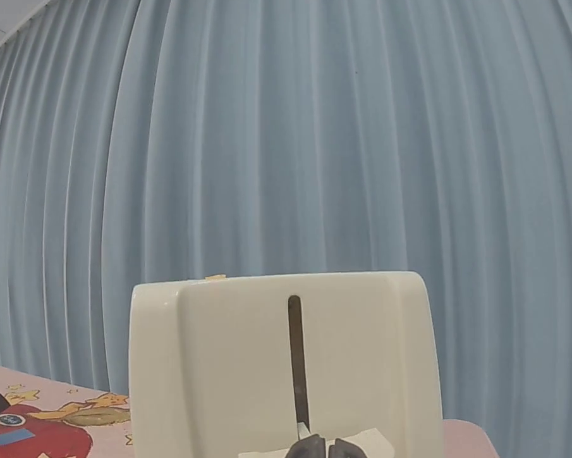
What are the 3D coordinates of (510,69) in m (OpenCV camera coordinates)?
(0.597, -0.465, 0.746)

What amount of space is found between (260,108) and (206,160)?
0.707 ft

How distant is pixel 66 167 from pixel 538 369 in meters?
1.816

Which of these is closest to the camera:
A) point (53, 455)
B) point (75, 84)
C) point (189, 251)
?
point (53, 455)

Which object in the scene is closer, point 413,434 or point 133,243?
point 413,434

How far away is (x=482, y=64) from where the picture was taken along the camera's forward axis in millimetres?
771

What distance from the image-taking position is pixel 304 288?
0.113m

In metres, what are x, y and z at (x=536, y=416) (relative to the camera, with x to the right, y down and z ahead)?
(0.641, 0.472, 0.607)

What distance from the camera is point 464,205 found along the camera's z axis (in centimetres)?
73.9

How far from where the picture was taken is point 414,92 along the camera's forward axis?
80.6 cm

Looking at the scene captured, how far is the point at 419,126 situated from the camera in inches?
30.62

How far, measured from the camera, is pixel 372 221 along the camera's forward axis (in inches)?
30.45

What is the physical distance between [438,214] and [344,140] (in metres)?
0.302

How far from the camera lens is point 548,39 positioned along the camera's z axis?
71.8 centimetres

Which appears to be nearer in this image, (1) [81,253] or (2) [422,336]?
(2) [422,336]

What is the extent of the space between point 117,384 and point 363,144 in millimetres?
1106

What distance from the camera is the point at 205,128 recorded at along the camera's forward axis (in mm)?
977

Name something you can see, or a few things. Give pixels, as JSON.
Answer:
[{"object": "lever", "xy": [363, 449]}]
